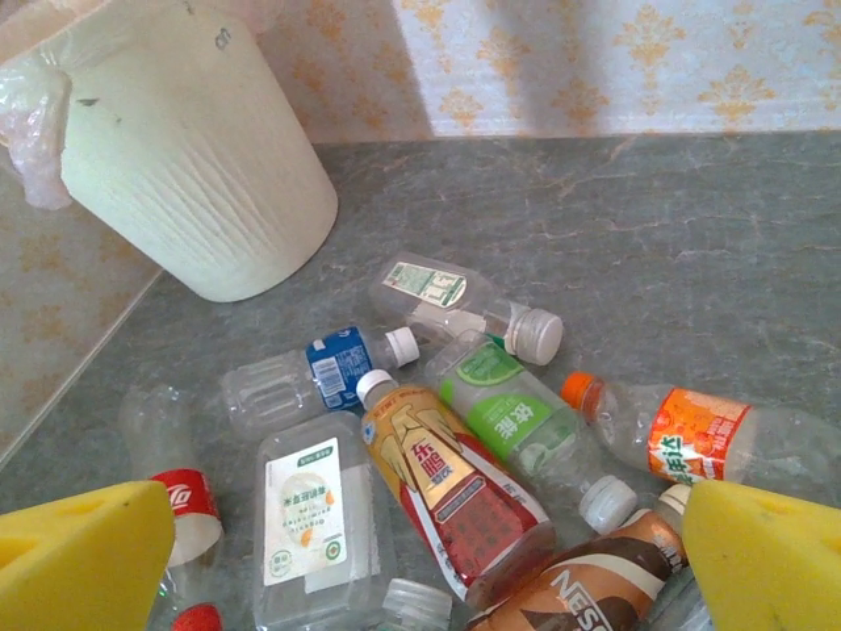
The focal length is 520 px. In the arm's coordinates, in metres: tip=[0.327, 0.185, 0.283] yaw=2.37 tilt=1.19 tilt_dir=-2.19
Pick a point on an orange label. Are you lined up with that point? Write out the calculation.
Orange label: pixel (693, 430)
Going straight down, the gripper lands: below the image
Gap right in the image ≈ 0.078 m
Gap up in the image ≈ 0.100 m
Image right, in the arm's axes = (cos(yaw), sin(yaw)) = (cos(2.37), sin(2.37)) = (-0.717, 0.697)
Image up, in the arm's axes = (-sin(yaw), cos(yaw)) = (-0.697, -0.717)
Move = gap right * image right + gap up * image up = 0.078 * (-0.717, 0.697) + 0.100 * (-0.697, -0.717) = (-0.126, -0.017) m
New position = tip + move = (0.327, 0.185) + (-0.126, -0.017) = (0.201, 0.168) m
Length of the move = sqrt((-0.126)^2 + (-0.017)^2) = 0.127 m
Lined up (within 0.02 m)? 0.127 >= 0.02, so no
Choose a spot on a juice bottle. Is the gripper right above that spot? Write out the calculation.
Juice bottle: pixel (489, 535)
Going straight down, the gripper lands: below the image
Gap right in the image ≈ -0.040 m
Gap up in the image ≈ 0.055 m
Image right, in the arm's axes = (cos(yaw), sin(yaw)) = (cos(2.37), sin(2.37)) = (-0.717, 0.697)
Image up, in the arm's axes = (-sin(yaw), cos(yaw)) = (-0.697, -0.717)
Move = gap right * image right + gap up * image up = -0.040 * (-0.717, 0.697) + 0.055 * (-0.697, -0.717) = (-0.010, -0.067) m
New position = tip + move = (0.327, 0.185) + (-0.010, -0.067) = (0.317, 0.118) m
Length of the move = sqrt((-0.010)^2 + (-0.067)^2) = 0.068 m
Lined up (within 0.02 m)? 0.068 >= 0.02, so no
